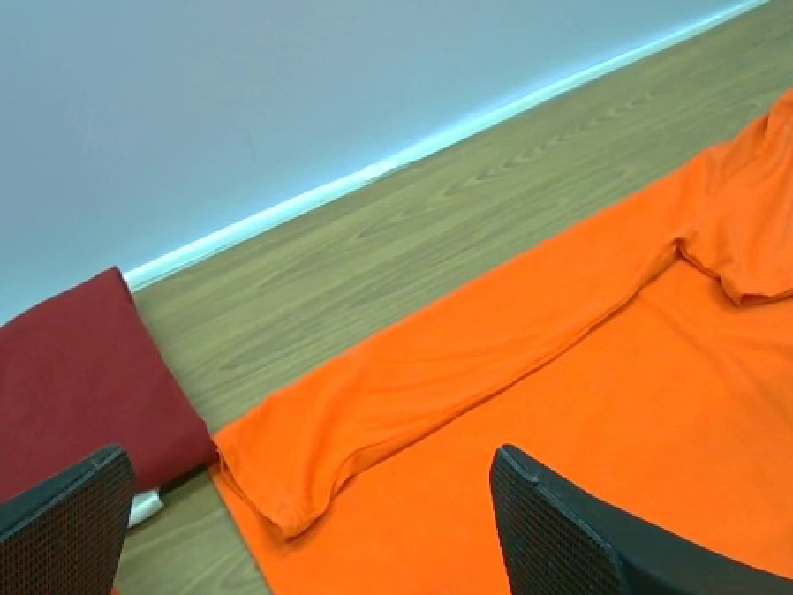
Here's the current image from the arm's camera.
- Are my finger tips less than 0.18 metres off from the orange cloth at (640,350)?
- No.
